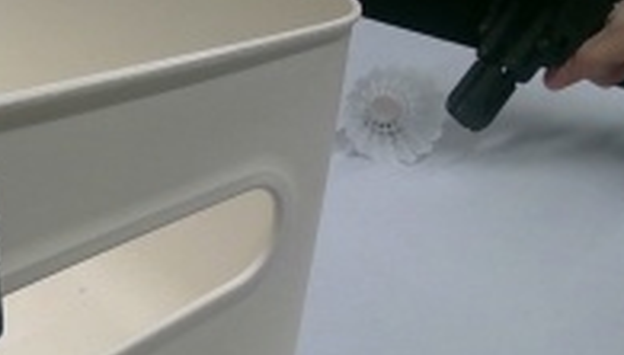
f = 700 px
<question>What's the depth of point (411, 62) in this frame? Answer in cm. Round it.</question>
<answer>64</answer>
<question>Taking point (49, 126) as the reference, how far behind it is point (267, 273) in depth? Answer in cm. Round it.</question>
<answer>8</answer>
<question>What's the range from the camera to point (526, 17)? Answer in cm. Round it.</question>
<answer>45</answer>
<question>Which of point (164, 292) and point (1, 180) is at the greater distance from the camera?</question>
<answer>point (164, 292)</answer>
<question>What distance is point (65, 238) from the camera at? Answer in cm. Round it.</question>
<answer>12</answer>
